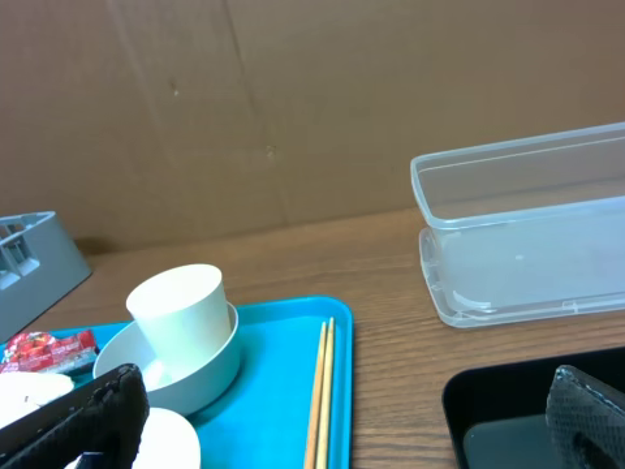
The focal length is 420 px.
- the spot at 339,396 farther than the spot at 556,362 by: 7 centimetres
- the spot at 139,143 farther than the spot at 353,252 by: 9 centimetres
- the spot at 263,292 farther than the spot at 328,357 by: 14 centimetres
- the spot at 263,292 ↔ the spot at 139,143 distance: 30 centimetres
